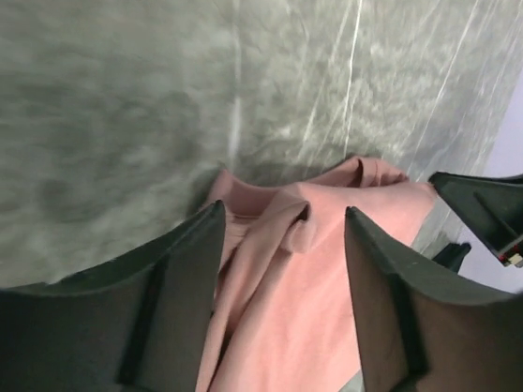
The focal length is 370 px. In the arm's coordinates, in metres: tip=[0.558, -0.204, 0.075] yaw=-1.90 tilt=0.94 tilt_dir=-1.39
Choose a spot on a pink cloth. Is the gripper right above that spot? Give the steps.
Pink cloth: pixel (282, 335)
Spot straight below the gripper: (202, 171)
Offset right in the picture ≈ 0.022 m
Offset up in the picture ≈ -0.113 m
Picture right, in the arm's axes = (cos(yaw), sin(yaw)) = (cos(-1.90), sin(-1.90)) = (-0.323, -0.946)
Picture up, in the arm's axes = (-sin(yaw), cos(yaw)) = (0.946, -0.323)
Move = offset right · picture right + offset up · picture up = 0.022 · (-0.323, -0.946) + (-0.113) · (0.946, -0.323) = (-0.114, 0.016) m
Target = tip + move = (0.558, -0.204) + (-0.114, 0.016) = (0.444, -0.188) m
Length of the move = √((-0.114)² + 0.016²) = 0.115 m
Lined up (within 0.02 m)? 0.115 ≥ 0.02, so no
